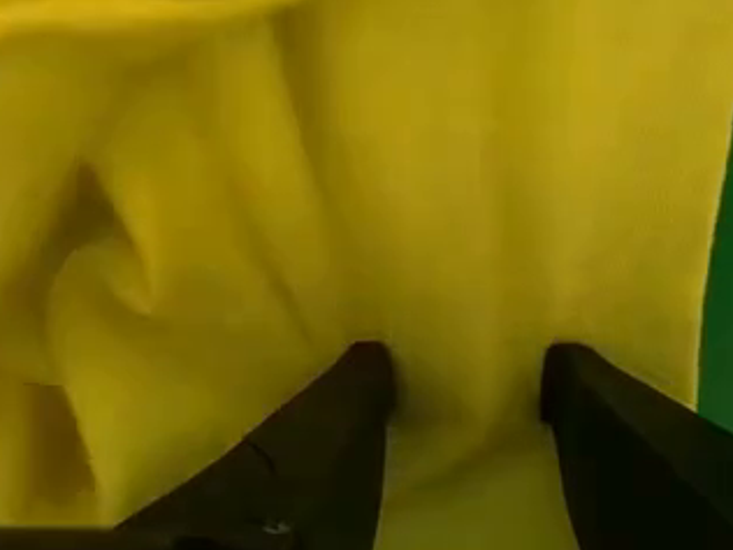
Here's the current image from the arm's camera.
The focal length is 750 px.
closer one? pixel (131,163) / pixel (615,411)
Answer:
pixel (615,411)
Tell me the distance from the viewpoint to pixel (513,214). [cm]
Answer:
10.4
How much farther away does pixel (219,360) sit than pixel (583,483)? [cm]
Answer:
2.1
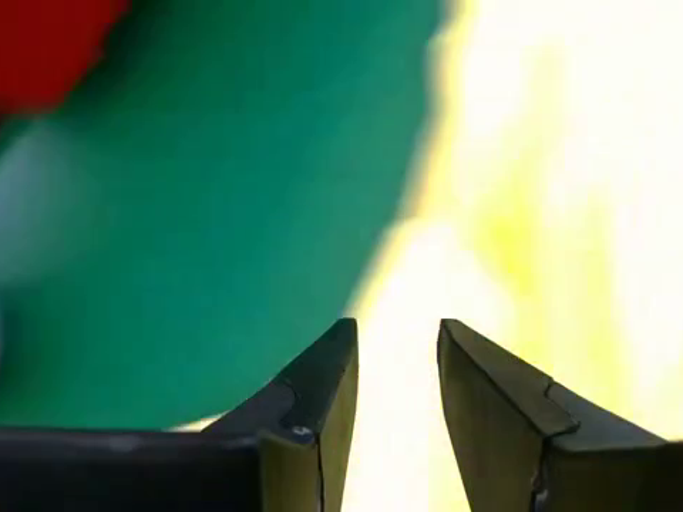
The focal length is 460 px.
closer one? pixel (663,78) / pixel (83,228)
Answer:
pixel (663,78)
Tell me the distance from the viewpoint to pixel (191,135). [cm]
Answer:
26.5
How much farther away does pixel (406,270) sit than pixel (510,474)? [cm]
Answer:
14.8
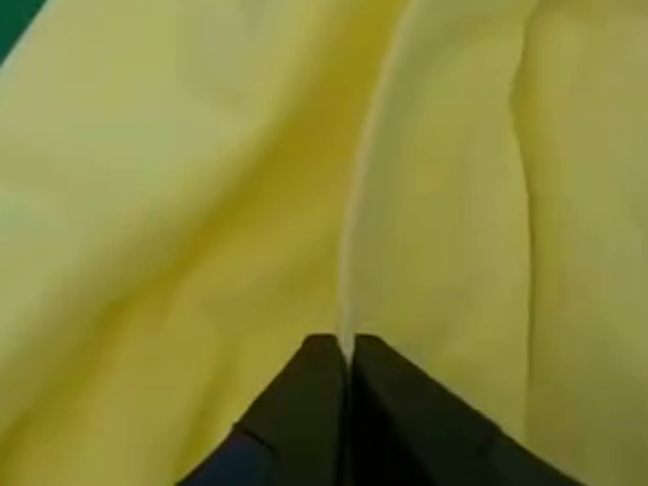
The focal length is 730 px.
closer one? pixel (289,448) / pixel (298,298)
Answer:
pixel (289,448)
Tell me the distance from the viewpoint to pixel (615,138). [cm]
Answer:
13.4
